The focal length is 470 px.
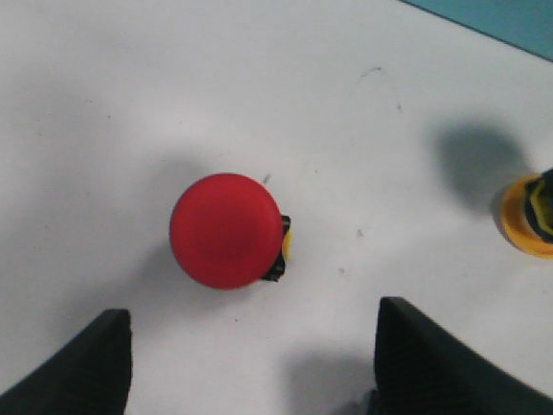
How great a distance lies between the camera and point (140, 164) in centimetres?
24.3

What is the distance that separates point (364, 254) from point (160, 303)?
0.339ft

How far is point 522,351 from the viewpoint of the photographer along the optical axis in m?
0.23

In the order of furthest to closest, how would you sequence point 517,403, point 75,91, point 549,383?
point 75,91 > point 549,383 > point 517,403

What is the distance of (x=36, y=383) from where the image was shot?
7.2 cm

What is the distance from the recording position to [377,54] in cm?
24.7

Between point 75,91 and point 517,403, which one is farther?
point 75,91

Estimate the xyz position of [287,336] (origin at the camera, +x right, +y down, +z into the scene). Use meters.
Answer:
(0.005, 0.062, 0.231)

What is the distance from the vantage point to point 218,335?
0.760 feet

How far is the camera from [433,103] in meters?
0.24

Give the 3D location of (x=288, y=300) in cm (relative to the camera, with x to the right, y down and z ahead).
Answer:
(0.6, 4.5, 23.3)

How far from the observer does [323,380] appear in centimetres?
22.7

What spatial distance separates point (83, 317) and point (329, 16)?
0.20m

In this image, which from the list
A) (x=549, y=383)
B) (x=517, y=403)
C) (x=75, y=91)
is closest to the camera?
(x=517, y=403)

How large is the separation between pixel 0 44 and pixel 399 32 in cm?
21.7

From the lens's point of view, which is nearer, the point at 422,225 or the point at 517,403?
the point at 517,403

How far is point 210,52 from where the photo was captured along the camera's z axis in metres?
0.25

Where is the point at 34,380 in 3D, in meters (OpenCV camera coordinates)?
(-0.037, 0.026, 0.073)

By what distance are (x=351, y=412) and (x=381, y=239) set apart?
8.1 cm

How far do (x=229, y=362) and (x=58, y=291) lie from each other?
9.2 cm

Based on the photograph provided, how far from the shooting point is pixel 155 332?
23.3 centimetres

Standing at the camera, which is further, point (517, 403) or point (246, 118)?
point (246, 118)

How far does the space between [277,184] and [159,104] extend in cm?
7.6
